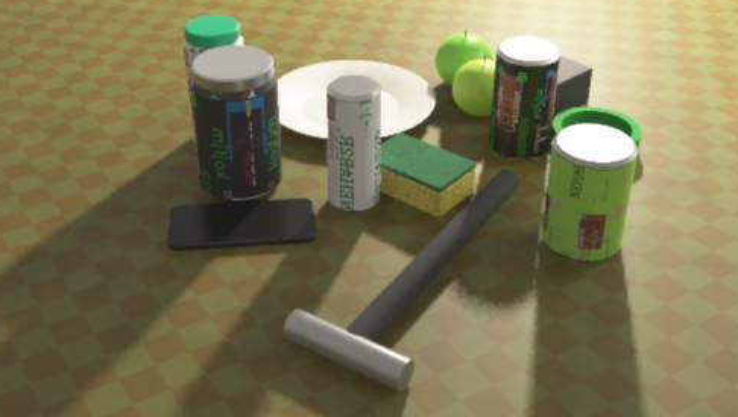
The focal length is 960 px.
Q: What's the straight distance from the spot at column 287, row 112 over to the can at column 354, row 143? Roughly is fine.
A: 22 cm or so.
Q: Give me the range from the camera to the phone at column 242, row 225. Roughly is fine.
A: Somewhere near 94 cm.
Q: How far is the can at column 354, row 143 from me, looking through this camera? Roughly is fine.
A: 92 cm or so.
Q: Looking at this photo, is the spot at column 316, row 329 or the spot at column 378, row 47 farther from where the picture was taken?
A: I think the spot at column 378, row 47.
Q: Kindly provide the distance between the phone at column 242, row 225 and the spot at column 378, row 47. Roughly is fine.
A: Somewhere around 45 cm.
